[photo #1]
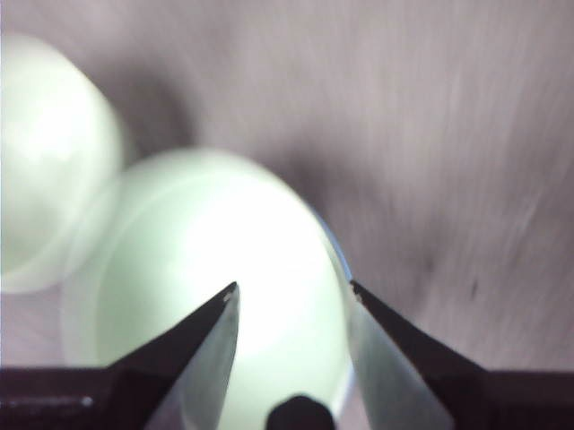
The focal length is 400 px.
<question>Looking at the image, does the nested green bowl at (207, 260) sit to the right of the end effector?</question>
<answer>No</answer>
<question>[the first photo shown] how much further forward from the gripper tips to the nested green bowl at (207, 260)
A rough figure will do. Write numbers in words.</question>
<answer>Four inches</answer>
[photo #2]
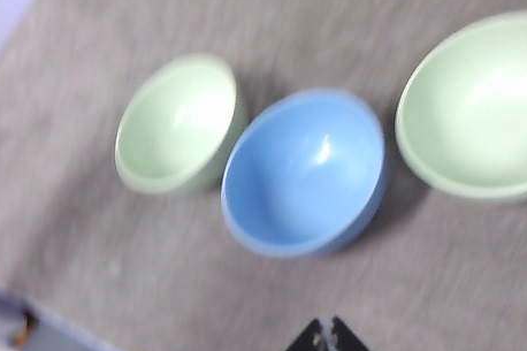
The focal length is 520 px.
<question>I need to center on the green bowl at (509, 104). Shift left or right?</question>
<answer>Right</answer>
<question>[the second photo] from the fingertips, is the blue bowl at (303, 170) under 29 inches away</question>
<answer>Yes</answer>
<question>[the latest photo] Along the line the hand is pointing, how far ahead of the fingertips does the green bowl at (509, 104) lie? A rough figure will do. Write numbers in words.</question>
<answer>Eleven inches</answer>
